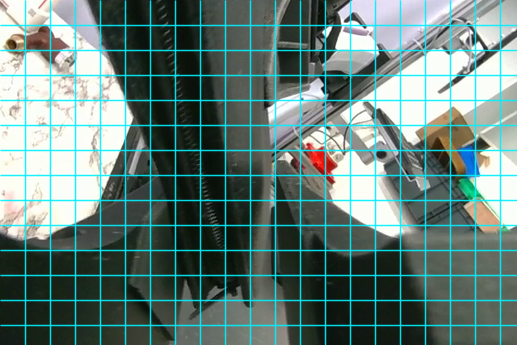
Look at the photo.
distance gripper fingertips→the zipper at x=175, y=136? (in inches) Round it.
3 in
